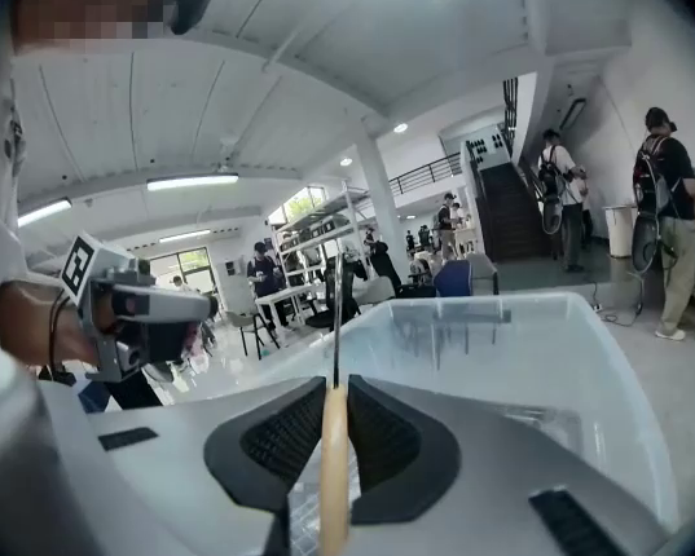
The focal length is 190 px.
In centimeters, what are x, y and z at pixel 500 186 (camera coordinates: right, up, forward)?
(443.2, 266.1, 455.8)

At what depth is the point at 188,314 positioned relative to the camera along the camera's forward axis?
157 millimetres

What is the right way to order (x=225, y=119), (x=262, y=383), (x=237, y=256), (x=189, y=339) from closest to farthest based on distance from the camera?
(x=189, y=339)
(x=262, y=383)
(x=225, y=119)
(x=237, y=256)

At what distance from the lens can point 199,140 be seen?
166.7 cm

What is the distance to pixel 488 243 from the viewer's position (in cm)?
357.7

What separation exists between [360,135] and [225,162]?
6.404 ft

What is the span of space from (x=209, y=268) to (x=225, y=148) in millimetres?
3794

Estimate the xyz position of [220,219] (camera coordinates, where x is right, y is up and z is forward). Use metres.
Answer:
(-2.887, 1.357, 3.901)

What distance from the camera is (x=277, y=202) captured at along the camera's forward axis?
415.6cm

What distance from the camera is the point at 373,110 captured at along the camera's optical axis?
1.884 meters

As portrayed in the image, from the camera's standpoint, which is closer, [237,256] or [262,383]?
[262,383]

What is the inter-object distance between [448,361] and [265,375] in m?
0.412

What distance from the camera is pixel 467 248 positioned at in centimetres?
457.9

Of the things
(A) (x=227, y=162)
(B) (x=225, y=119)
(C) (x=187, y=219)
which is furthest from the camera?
(C) (x=187, y=219)

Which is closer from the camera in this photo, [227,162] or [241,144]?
[241,144]

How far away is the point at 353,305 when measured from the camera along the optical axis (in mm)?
2143

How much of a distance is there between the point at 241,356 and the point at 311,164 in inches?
133.24

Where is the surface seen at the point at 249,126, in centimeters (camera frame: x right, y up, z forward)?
(-114.1, 178.9, 180.7)

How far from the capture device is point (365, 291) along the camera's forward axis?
2.139 meters

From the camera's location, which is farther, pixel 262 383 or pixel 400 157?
pixel 400 157

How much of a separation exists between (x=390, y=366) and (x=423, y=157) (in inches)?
346.52

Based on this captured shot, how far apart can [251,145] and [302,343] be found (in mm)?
2850

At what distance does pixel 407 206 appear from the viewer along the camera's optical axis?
7941 millimetres
